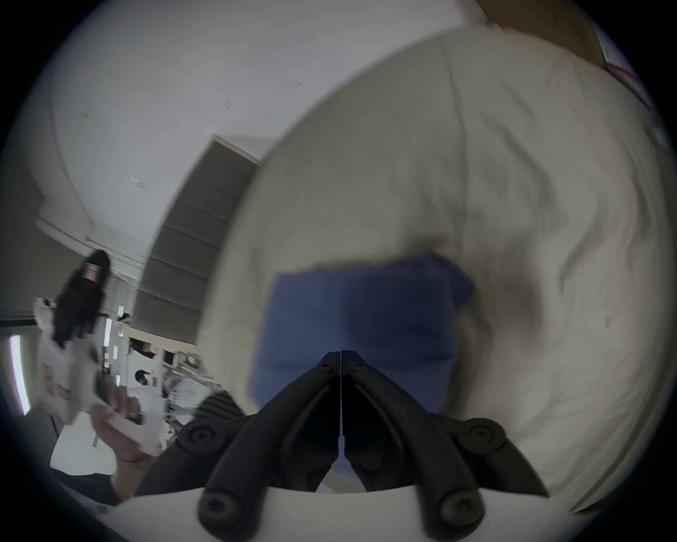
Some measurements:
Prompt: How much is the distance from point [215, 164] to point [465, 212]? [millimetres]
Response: 1258 mm

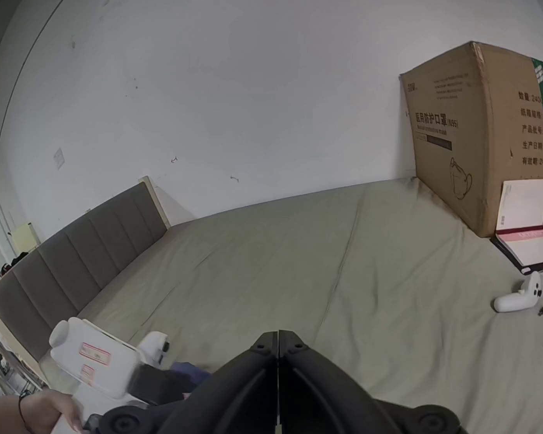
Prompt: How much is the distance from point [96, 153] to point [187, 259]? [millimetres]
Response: 1341 mm

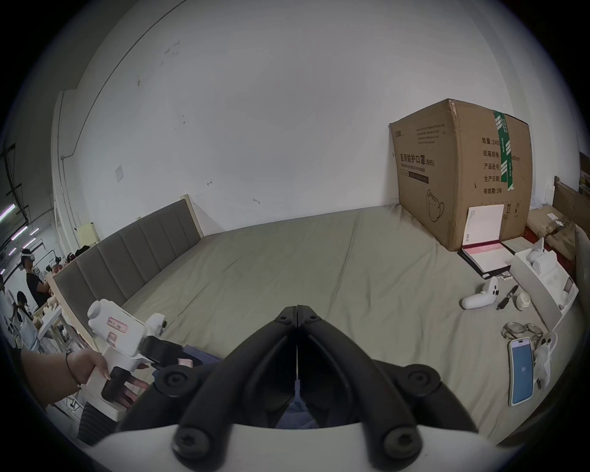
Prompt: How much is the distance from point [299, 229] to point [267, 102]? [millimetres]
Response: 814 mm

